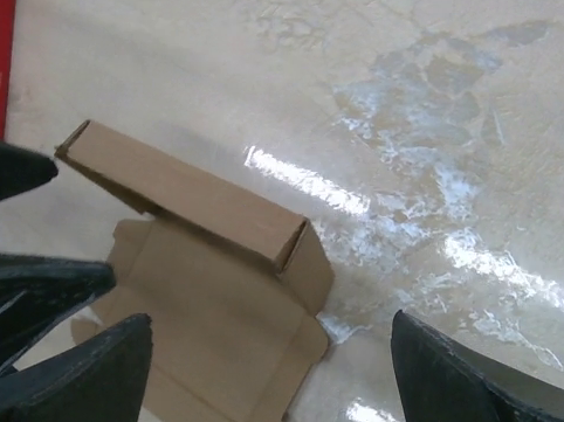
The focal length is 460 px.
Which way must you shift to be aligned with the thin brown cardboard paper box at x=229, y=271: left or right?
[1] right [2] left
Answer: 2
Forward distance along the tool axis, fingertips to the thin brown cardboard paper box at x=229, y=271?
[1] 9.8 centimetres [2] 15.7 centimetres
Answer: 1
